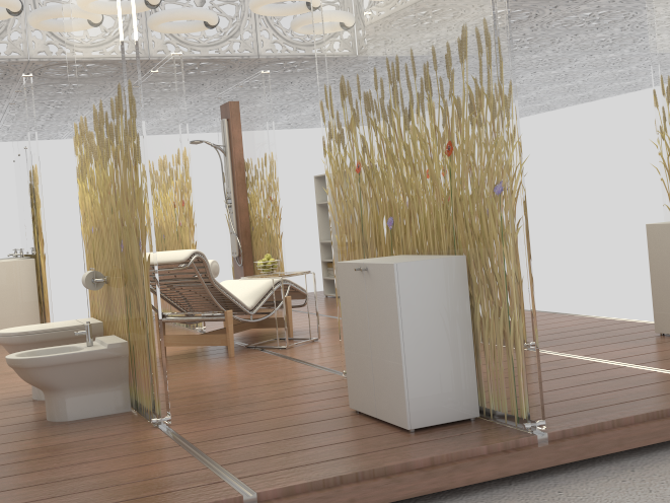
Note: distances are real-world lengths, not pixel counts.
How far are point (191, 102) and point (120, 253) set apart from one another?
8.54 metres

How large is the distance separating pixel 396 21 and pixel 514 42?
21.2ft

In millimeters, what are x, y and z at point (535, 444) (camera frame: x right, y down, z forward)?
(801, 771, 3661)

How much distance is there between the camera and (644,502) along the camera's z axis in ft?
10.8

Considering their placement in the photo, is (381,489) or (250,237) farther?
(250,237)

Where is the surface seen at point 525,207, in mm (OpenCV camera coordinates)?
(776, -181, 3698)

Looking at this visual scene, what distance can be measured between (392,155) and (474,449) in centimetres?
160

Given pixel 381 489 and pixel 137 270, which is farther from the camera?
pixel 137 270

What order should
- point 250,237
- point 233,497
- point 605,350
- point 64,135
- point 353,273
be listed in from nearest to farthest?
point 233,497 < point 353,273 < point 605,350 < point 250,237 < point 64,135

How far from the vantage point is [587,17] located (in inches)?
370

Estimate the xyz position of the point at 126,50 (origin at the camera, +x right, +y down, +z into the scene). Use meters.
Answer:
(-1.07, -1.03, 4.53)

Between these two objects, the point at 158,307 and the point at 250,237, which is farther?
the point at 250,237

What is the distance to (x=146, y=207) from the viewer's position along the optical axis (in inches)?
174

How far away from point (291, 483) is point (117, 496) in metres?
0.64

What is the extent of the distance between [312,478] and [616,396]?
170 centimetres

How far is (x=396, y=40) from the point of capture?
4.37 meters

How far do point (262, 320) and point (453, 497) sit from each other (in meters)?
4.09

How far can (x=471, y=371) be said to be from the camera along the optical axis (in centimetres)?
399

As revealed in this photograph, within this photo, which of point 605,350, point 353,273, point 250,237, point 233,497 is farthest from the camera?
point 250,237

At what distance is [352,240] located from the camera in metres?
5.05

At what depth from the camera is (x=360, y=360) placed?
4.23 meters

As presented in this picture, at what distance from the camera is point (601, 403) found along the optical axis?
13.6ft

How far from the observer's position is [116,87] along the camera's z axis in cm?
449
